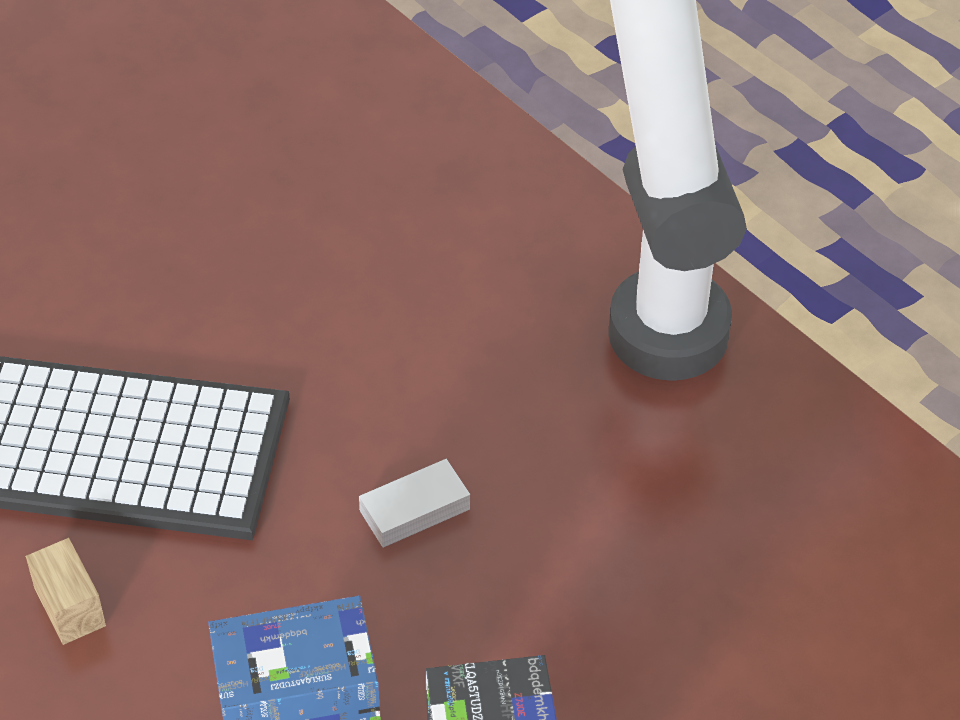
Find the distance between the block near column 66, row 591 and the camera.
approx. 1.46 m
Distance of the spot at pixel column 705, row 170 from the lens?
approx. 1.49 m
Compare the depth of the spot at pixel column 737, row 209 and the spot at pixel column 753, row 206; which is closer to the camera?
the spot at pixel column 737, row 209
How far is it from the block near column 66, row 591 over to the spot at pixel column 899, row 355?
approx. 1.59 m
Can you tell me which is farther away, the spot at pixel column 78, row 432 or the spot at pixel column 899, row 355?
the spot at pixel column 899, row 355
